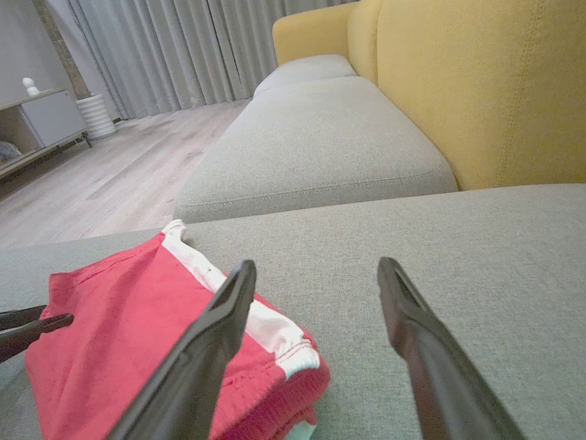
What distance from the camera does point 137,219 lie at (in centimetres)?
137.9

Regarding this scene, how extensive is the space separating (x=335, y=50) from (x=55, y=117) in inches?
89.92

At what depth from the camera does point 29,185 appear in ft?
7.229

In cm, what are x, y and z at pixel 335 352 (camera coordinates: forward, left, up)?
(20.3, -3.0, -9.3)

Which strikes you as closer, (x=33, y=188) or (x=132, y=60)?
(x=33, y=188)

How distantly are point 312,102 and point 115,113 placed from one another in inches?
141.28

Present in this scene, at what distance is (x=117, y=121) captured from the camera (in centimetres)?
375.8

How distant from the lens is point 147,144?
2554mm

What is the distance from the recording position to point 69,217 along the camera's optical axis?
1544 millimetres

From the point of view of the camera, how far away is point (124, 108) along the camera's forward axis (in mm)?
3747

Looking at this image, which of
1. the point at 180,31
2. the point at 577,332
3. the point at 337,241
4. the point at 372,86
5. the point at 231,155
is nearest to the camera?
the point at 577,332

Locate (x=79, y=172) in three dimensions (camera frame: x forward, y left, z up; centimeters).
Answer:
(224.4, 151.7, 33.7)

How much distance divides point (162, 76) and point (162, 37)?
14.76 inches

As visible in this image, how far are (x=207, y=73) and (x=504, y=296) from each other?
12.647ft

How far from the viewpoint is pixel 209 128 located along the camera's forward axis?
8.643 feet

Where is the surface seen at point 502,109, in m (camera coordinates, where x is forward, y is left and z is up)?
(0.441, -0.314, 0.167)

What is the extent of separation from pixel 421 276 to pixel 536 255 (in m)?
0.107

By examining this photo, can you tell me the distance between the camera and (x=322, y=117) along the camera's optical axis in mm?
816

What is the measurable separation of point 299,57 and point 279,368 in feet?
9.598

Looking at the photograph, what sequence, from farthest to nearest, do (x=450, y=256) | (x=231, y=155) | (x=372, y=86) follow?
1. (x=372, y=86)
2. (x=231, y=155)
3. (x=450, y=256)

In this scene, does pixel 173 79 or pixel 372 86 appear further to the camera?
pixel 173 79

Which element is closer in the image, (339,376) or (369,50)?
(339,376)

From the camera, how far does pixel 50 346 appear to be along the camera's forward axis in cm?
24.7
